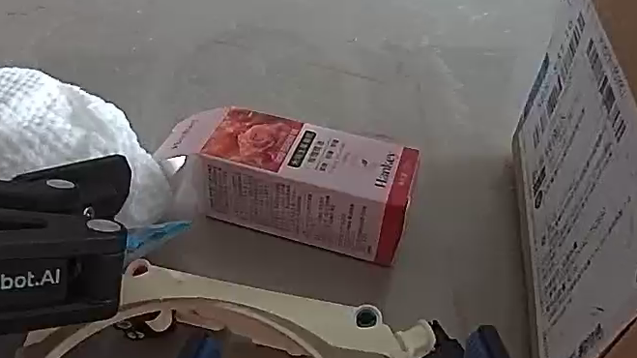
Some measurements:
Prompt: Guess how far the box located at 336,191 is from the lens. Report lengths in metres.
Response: 0.181 metres

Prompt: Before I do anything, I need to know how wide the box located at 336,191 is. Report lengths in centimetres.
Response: 3.8 centimetres

